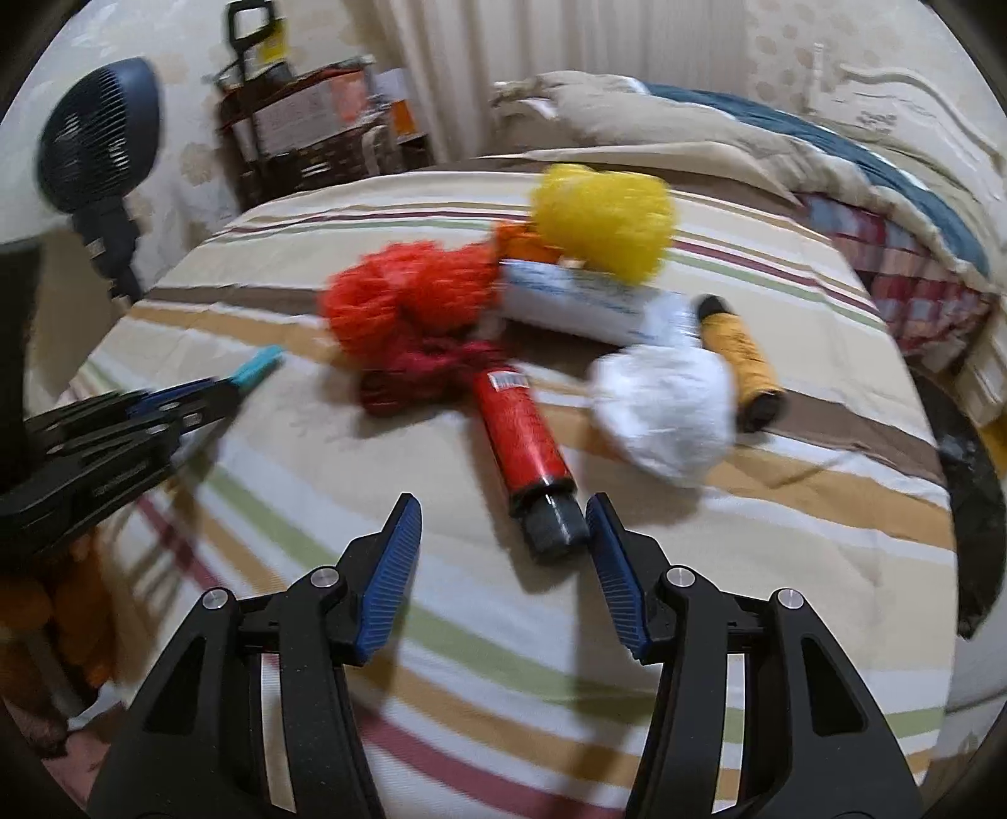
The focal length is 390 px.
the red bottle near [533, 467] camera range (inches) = 4.7
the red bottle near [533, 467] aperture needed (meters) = 0.020
